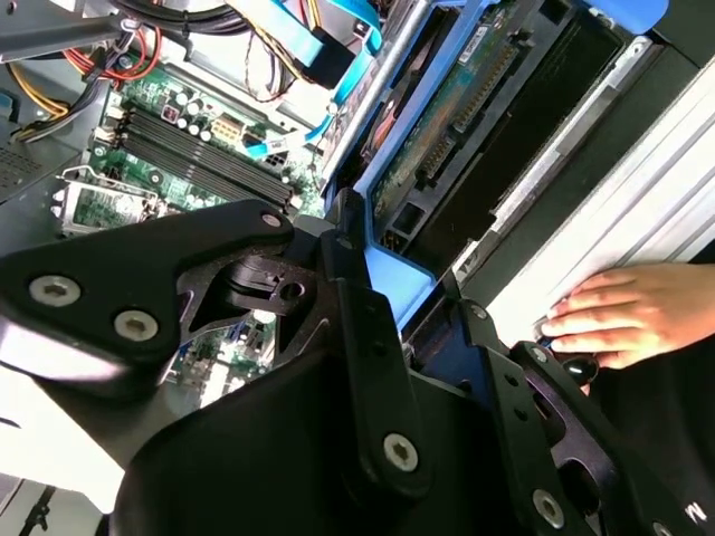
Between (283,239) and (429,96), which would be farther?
(429,96)

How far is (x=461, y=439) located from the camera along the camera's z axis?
82 mm

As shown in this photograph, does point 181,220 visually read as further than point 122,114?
No

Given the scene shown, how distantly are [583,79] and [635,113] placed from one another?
87mm

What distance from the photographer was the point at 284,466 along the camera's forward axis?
0.063 meters

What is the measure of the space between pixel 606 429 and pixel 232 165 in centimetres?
30.4

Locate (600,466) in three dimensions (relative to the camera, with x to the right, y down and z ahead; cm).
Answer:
(5.3, 4.3, 9.4)

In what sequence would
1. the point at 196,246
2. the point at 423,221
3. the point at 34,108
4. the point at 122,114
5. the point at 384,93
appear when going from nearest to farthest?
the point at 196,246
the point at 423,221
the point at 384,93
the point at 122,114
the point at 34,108

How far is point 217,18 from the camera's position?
0.853 ft

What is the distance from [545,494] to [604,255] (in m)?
0.408

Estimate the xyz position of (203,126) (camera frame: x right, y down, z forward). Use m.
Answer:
(-0.112, -0.102, 0.323)

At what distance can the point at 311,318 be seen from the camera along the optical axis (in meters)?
0.103

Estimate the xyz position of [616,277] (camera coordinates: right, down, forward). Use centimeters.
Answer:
(24.6, 1.1, 41.6)

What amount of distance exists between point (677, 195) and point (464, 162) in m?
0.369

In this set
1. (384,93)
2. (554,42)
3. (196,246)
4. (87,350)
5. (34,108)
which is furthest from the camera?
(34,108)

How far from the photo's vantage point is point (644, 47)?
0.554 feet

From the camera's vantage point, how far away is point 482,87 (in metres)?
0.118

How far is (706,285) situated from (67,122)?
1.834ft

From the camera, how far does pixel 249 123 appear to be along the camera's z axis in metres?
0.328

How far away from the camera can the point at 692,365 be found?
0.512 metres

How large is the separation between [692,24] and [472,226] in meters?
0.121

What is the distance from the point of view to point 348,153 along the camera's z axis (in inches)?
8.20

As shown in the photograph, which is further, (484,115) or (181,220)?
(484,115)
